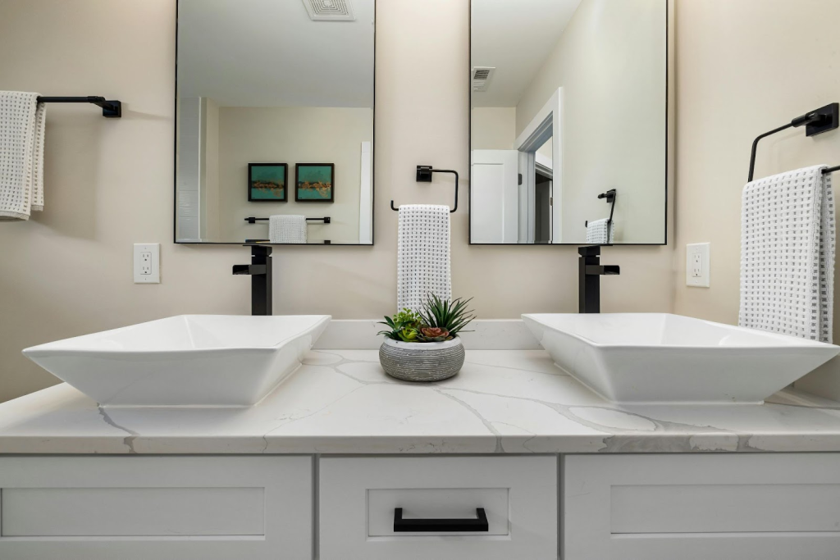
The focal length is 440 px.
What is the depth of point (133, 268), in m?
1.140
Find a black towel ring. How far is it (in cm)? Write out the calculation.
Pixel: (427, 179)
Endpoints: (390, 201), (457, 182)
Size in the image = √((457 - 390)² + (201 - 182)²) = 70 px
Real size ≈ 18.3 cm
Depth = focal length × real size / size in the image = 440 × 18.3 / 70 = 115.0 cm
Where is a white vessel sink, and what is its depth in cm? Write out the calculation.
Pixel: (184, 360)
Endpoints: (26, 355), (313, 343)
Size in the image = √((313 - 26)² + (355 - 343)²) = 287 px
Real size ≈ 45.4 cm
Depth = focal length × real size / size in the image = 440 × 45.4 / 287 = 69.6 cm
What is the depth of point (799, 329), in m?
0.749
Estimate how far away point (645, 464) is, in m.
0.632
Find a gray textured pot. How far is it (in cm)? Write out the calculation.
Pixel: (422, 359)
Endpoints: (379, 359), (463, 359)
Size in the image = 463 - 379 = 84 px
Real size ≈ 16.2 cm
Depth = focal length × real size / size in the image = 440 × 16.2 / 84 = 84.9 cm
